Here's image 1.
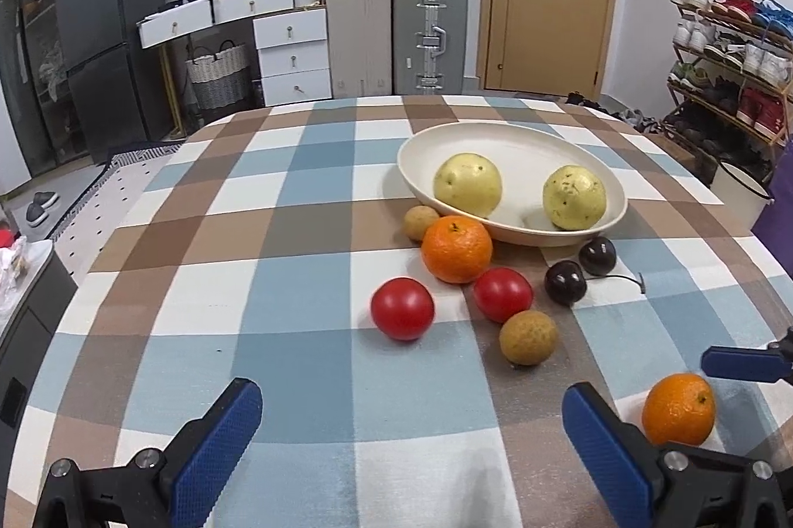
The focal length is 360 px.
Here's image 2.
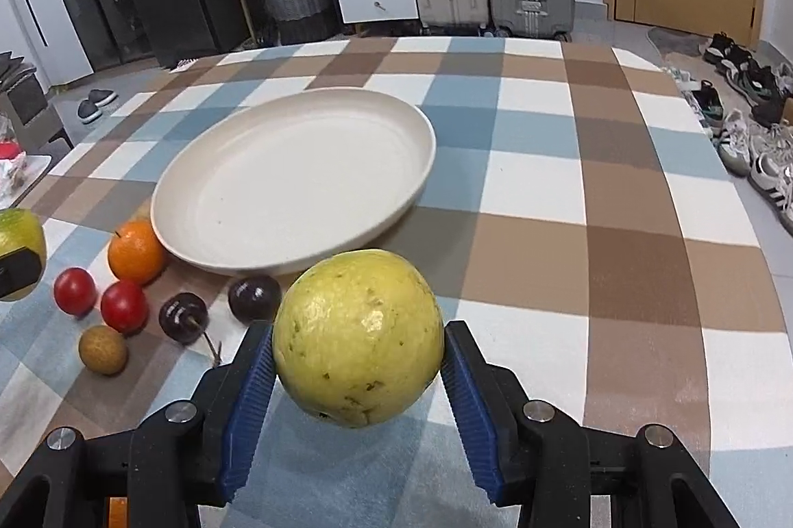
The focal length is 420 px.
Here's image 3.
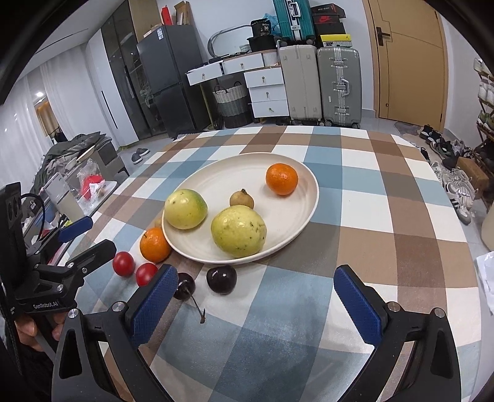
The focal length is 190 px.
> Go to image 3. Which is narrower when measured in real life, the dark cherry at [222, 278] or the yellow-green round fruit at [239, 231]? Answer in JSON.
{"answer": "dark cherry"}
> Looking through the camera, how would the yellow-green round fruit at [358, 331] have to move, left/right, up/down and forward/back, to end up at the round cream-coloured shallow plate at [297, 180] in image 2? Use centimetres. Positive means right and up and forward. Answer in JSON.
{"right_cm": -5.0, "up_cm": 6.5, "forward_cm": 24.4}
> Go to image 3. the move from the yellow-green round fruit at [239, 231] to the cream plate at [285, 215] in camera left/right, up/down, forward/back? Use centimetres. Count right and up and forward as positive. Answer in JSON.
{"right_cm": 5.6, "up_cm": 1.4, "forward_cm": 7.1}
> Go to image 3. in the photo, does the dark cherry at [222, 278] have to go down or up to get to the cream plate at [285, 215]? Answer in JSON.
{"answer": "up"}
